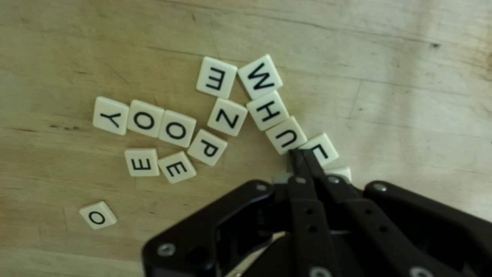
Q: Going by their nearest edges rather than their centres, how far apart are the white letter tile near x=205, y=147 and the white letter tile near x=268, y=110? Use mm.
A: approximately 21 millimetres
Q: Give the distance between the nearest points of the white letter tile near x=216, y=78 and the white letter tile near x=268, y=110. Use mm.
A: approximately 11 millimetres
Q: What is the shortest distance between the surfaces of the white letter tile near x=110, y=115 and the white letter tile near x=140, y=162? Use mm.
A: approximately 11 millimetres
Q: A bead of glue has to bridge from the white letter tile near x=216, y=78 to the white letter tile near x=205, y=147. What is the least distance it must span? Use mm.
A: approximately 23 millimetres
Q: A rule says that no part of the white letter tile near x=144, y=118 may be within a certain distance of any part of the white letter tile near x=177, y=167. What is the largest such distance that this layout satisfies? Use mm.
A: approximately 14 millimetres
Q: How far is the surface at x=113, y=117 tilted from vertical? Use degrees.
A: approximately 89 degrees
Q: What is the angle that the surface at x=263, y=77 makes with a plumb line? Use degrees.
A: approximately 89 degrees
